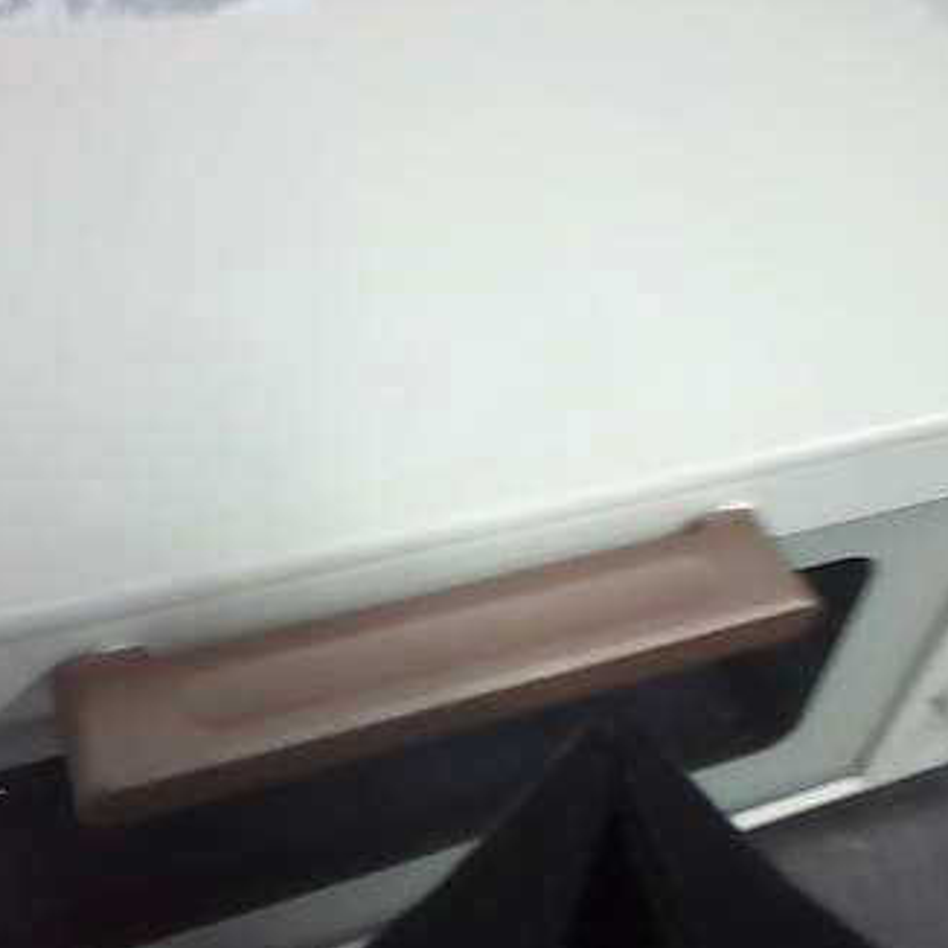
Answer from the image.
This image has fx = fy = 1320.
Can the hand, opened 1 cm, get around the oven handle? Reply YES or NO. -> NO
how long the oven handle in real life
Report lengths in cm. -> 13.2 cm
